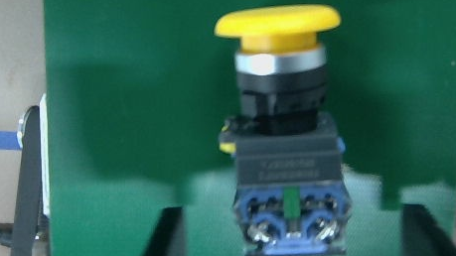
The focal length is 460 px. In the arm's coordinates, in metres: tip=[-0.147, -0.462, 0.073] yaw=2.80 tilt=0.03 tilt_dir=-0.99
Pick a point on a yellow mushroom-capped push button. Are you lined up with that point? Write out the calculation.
Yellow mushroom-capped push button: pixel (282, 29)
Where the gripper would land: (290, 225)
Gap right in the picture ≈ -0.003 m
Gap up in the picture ≈ 0.068 m
Picture right, in the arm's axes = (cos(yaw), sin(yaw)) = (cos(2.80), sin(2.80)) = (-0.942, 0.335)
Picture up, in the arm's axes = (-sin(yaw), cos(yaw)) = (-0.335, -0.942)
Move = gap right × picture right + gap up × picture up = -0.003 × (-0.942, 0.335) + 0.068 × (-0.335, -0.942) = (-0.020, -0.065) m
Goal = tip + move = (-0.147, -0.462) + (-0.020, -0.065) = (-0.167, -0.527) m
Distance to move = √((-0.020)² + (-0.065)²) = 0.068 m
Lined up (within 0.02 m)? 0.068 ≥ 0.02, so no
